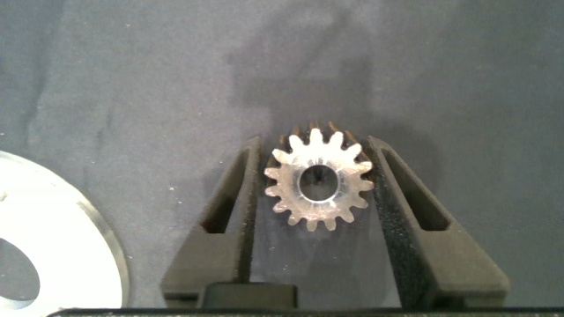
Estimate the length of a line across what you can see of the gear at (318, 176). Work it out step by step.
Actual span: about 3.8 cm
Endpoints: (316, 128), (320, 220)
Span in the image = sqrt((320 - 316)^2 + (220 - 128)^2) = 92 px
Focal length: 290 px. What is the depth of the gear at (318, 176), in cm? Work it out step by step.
Distance from the camera = focal length * actual span / span in the image = 290 * 3.8 / 92 = 12.0 cm
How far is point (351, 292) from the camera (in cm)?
15.4
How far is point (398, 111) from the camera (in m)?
0.125
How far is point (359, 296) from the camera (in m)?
0.155
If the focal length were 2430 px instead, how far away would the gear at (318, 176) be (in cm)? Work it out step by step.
Distance from the camera = focal length * actual span / span in the image = 2430 * 3.8 / 92 = 100.4 cm
